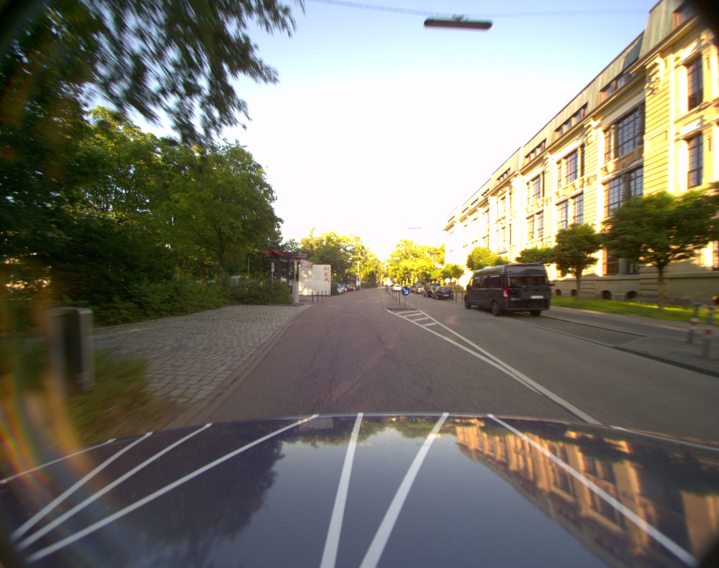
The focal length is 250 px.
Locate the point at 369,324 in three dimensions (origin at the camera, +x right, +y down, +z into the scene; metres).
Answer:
(0.34, 1.52, 10.06)

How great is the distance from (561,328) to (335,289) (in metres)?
26.3

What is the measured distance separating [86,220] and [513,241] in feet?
133

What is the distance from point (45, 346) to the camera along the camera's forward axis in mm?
2181

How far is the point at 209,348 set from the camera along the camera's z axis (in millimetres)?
6808

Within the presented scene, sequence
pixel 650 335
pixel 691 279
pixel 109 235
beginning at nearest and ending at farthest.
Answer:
pixel 650 335
pixel 109 235
pixel 691 279

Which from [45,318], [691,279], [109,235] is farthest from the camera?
[691,279]

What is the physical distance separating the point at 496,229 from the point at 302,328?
1592 inches

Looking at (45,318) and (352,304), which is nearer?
(45,318)

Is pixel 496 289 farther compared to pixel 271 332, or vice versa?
pixel 496 289

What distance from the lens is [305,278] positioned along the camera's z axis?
32085mm

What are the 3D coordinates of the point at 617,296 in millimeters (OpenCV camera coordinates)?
(20357, 751, 20004)

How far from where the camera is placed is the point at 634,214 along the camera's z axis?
11.5m

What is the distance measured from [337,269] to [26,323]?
159ft

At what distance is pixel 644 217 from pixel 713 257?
7097 millimetres

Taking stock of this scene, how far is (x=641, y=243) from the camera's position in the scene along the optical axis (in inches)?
446

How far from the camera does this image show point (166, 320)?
1131 centimetres

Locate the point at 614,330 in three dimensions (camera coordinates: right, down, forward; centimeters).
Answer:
(966, 165, 961)

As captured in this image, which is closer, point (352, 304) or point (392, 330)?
point (392, 330)

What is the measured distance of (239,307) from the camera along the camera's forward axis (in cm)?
1663

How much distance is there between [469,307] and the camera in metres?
15.9

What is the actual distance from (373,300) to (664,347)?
2047 cm

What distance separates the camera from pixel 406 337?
8.14 meters
